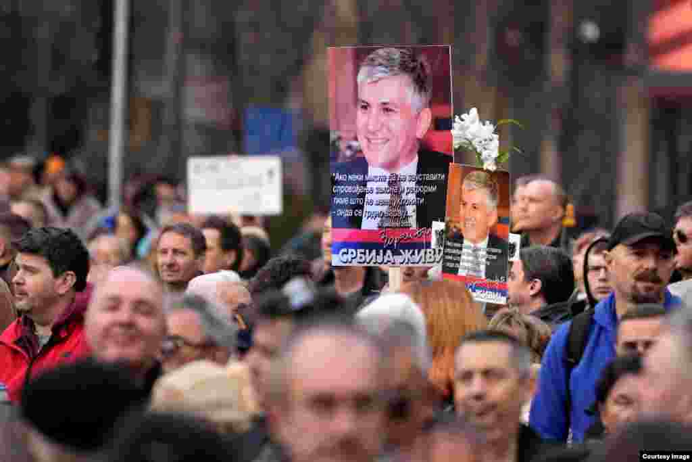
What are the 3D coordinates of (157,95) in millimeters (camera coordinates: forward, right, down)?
(73115, -3866, -2766)

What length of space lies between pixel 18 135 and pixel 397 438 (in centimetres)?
6817

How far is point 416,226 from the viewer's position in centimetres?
1808

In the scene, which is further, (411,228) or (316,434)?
(411,228)

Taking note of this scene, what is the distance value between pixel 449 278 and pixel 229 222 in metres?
5.34

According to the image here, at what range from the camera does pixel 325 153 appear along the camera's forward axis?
6727 cm

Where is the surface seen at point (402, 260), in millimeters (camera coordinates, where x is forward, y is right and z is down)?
(17974, 284, 150)

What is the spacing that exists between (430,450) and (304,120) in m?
61.2

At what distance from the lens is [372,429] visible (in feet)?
33.7

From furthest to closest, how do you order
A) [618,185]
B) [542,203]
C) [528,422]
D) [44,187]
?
[618,185], [44,187], [542,203], [528,422]

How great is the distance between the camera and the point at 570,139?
65.5 m

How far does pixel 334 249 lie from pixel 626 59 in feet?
107

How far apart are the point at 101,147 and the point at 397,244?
57.7 metres

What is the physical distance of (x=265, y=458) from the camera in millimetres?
12259

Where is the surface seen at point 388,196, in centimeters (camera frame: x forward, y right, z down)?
(1805, 22, -17)

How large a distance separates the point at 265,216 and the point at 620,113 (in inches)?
465

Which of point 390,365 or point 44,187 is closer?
point 390,365

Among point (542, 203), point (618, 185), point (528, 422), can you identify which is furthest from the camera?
point (618, 185)

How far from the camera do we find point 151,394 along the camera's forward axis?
12754 mm

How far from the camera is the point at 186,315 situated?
13759 mm

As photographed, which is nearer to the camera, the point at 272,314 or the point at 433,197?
the point at 272,314

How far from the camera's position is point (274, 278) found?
1800 centimetres

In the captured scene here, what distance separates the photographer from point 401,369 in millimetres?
11293
